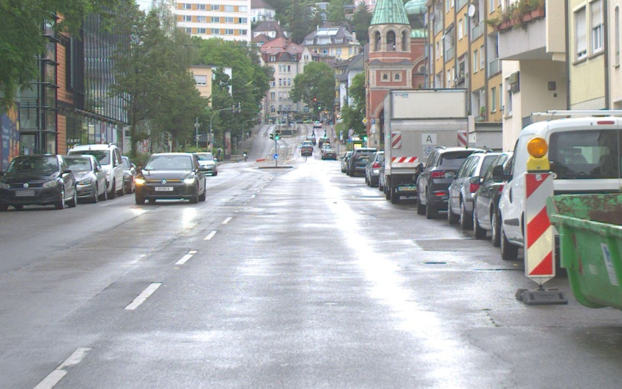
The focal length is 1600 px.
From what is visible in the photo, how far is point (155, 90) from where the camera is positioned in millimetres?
76603

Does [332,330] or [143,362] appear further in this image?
[332,330]

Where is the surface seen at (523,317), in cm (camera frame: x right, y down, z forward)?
(185, 106, 1398)

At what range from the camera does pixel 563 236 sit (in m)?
15.9

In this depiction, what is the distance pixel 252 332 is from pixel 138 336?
101 centimetres

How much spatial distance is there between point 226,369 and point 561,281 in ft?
20.1

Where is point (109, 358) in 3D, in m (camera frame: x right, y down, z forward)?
(-1.39, 1.13, 11.10)

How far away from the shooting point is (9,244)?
80.9 feet

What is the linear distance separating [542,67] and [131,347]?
147ft

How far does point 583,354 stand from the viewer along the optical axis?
11.5 m

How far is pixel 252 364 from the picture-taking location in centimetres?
1077

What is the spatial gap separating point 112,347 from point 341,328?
1997 mm

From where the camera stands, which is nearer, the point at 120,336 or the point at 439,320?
the point at 120,336

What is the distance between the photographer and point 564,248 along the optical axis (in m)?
15.9

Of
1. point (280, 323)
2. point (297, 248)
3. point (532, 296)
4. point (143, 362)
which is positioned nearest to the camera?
point (143, 362)

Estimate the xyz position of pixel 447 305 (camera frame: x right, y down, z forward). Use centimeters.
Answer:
(127, 103, 1489)

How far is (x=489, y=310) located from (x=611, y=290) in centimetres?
137

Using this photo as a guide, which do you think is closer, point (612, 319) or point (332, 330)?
point (332, 330)

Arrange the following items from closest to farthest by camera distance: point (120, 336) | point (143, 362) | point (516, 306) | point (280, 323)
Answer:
point (143, 362)
point (120, 336)
point (280, 323)
point (516, 306)

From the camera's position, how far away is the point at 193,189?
4558cm

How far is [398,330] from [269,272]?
6.60 meters

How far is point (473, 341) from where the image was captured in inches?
474

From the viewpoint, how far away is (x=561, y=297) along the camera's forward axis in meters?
15.7
